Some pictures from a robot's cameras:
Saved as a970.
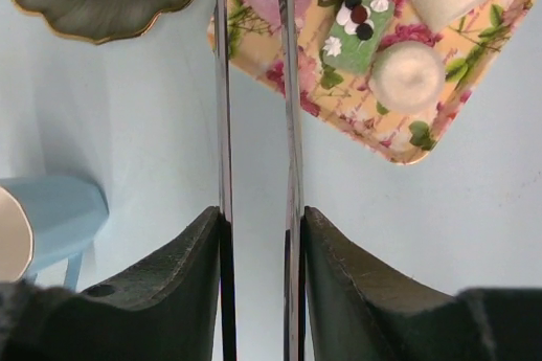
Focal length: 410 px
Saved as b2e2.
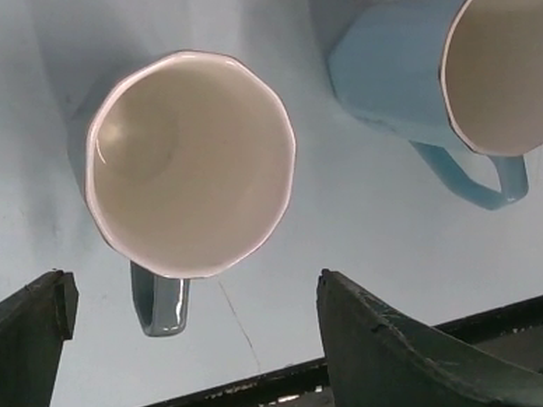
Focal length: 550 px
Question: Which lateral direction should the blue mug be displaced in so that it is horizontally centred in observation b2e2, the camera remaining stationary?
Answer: Left

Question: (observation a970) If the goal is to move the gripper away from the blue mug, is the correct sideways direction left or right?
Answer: Right

